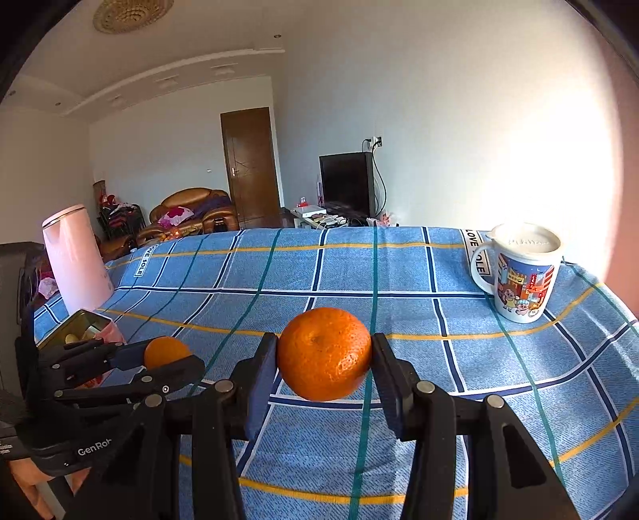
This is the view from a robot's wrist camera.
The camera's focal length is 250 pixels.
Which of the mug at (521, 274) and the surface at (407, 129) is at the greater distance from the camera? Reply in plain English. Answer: Of the mug at (521, 274) and the surface at (407, 129), the more distant from the viewpoint is the surface at (407, 129).
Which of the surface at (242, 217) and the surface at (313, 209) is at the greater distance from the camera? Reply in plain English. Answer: Of the surface at (242, 217) and the surface at (313, 209), the more distant from the viewpoint is the surface at (242, 217).
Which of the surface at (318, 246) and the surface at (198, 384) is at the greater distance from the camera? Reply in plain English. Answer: Of the surface at (318, 246) and the surface at (198, 384), the more distant from the viewpoint is the surface at (318, 246).
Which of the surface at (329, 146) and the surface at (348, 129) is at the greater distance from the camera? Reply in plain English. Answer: Of the surface at (329, 146) and the surface at (348, 129), the more distant from the viewpoint is the surface at (329, 146).
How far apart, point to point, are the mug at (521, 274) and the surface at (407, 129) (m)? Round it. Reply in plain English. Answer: The mug at (521, 274) and the surface at (407, 129) sit about 1.4 m from each other.
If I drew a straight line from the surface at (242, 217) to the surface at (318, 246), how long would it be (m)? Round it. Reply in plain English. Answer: The surface at (242, 217) and the surface at (318, 246) are 4.3 m apart.
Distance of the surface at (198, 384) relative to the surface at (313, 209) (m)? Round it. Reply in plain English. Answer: The actual distance between the surface at (313, 209) and the surface at (198, 384) is close to 2.2 m.
